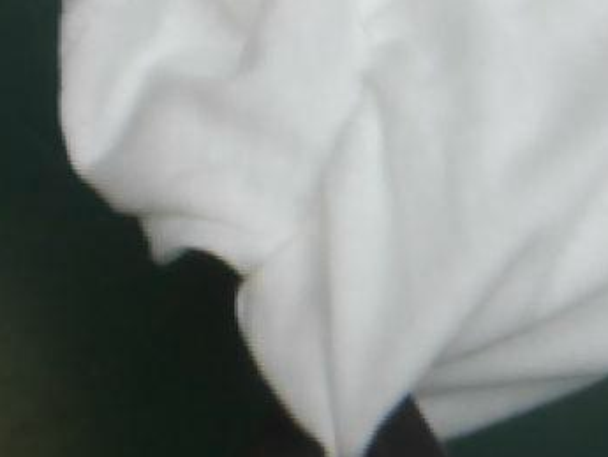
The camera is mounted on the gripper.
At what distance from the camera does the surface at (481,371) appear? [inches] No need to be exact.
Roughly 6 in.

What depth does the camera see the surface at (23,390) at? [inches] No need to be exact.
Roughly 7 in.

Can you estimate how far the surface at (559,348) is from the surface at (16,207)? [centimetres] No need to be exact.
Roughly 11 cm.

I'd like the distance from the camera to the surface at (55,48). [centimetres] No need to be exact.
Roughly 18 cm.

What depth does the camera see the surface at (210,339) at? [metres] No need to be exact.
Roughly 0.19 m.

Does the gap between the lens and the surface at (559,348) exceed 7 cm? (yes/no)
Yes.

